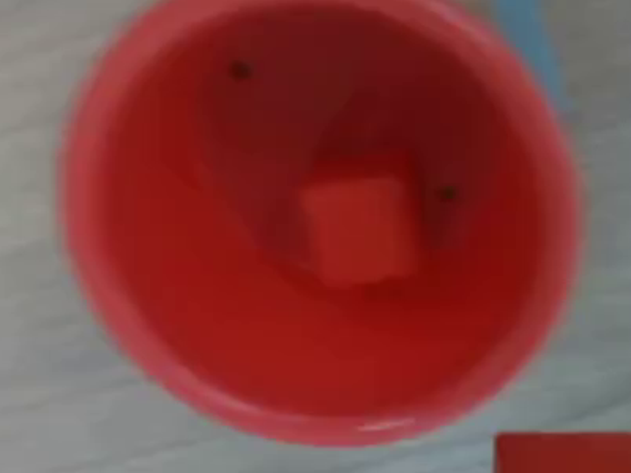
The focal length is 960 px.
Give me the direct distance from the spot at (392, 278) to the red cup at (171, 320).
68 millimeters
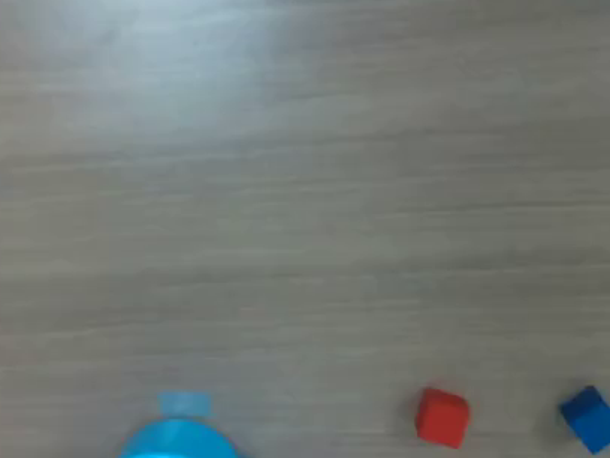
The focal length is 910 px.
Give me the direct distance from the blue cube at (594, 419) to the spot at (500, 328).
74 millimeters
